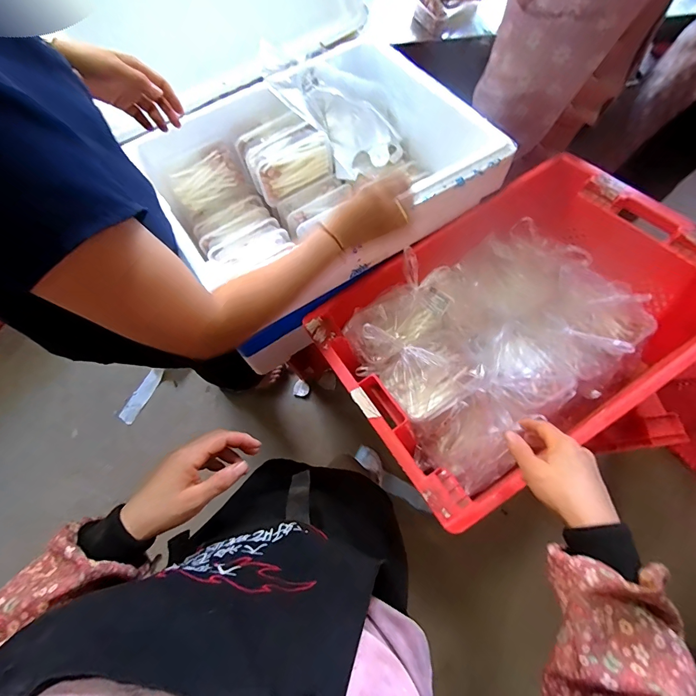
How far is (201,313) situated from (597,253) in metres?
0.756

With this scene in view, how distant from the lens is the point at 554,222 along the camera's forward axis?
29.89 inches

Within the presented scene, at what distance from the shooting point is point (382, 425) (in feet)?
1.802

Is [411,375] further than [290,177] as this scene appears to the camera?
No

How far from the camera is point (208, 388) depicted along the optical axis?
140.4 centimetres

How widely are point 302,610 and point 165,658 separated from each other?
0.293 ft

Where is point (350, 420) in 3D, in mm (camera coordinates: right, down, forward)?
(11, 267, 1360)

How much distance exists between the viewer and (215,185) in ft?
2.605

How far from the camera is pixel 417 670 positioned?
1.146 ft

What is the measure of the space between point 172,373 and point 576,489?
4.502 ft

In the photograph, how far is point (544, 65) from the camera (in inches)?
24.46

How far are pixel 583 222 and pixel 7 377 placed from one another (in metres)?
1.899

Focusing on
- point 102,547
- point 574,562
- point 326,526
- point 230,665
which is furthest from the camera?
point 326,526

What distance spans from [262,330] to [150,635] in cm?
47.7

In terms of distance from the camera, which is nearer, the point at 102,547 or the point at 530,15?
the point at 102,547

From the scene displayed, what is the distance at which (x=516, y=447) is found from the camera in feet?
1.295

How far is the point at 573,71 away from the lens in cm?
60.7

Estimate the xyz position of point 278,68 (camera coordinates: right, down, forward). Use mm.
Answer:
(-134, -538, 713)

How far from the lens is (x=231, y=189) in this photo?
820 millimetres

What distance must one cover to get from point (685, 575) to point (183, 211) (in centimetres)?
180.0

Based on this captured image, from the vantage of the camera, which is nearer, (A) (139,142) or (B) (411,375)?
(B) (411,375)

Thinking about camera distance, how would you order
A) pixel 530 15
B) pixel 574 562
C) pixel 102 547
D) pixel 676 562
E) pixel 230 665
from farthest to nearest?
pixel 676 562 > pixel 530 15 > pixel 102 547 > pixel 574 562 > pixel 230 665

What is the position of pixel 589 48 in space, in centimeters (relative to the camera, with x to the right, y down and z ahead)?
(37.8, -46.8, 57.8)
